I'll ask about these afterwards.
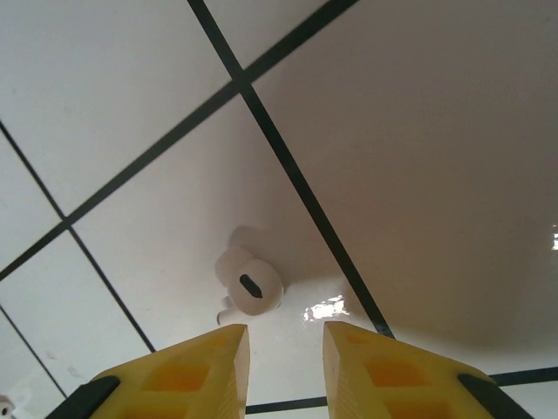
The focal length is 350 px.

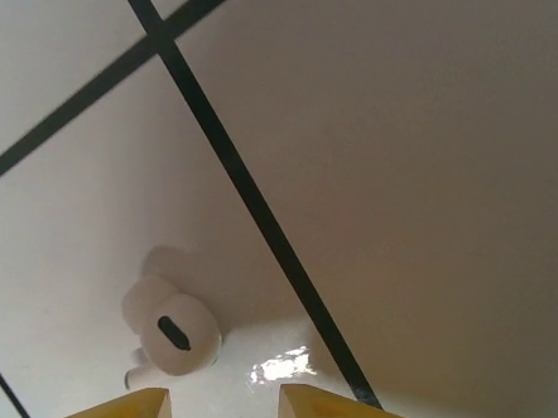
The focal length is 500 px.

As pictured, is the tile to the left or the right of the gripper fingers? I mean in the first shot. right
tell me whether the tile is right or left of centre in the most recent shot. right
